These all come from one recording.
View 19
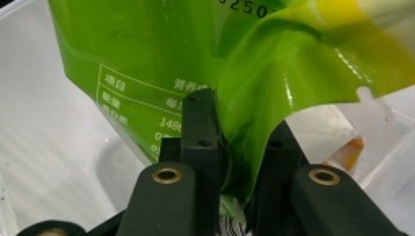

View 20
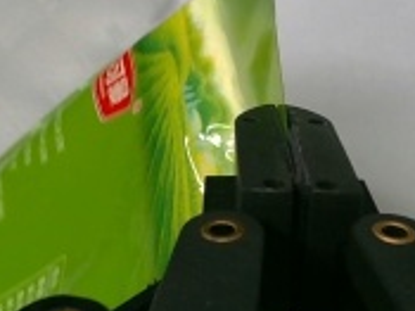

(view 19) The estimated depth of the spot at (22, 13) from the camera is 15.6 centimetres.
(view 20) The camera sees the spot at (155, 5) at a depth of 31.2 centimetres.
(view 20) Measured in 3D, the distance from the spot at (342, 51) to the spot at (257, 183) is 17.5 centimetres.
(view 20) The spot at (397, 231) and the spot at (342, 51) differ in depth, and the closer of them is the spot at (397, 231).
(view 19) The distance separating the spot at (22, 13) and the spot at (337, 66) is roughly 14.3 centimetres.
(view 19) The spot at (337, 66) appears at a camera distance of 7.1 centimetres.
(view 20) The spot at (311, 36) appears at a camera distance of 25.3 centimetres.
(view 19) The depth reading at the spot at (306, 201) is 6.7 centimetres.
